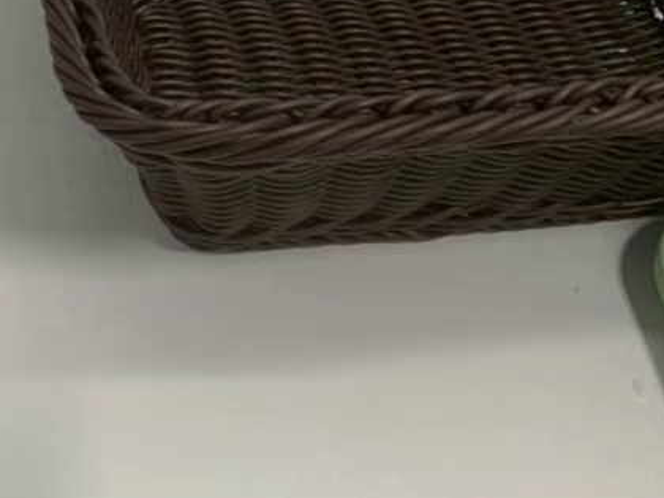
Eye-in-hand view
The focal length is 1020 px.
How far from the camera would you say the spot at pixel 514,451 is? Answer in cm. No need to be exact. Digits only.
34
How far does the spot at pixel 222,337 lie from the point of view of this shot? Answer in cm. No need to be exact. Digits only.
34
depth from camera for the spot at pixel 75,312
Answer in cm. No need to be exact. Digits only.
34
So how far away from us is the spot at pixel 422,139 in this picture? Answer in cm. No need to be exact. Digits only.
28
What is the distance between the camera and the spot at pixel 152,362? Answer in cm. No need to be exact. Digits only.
33
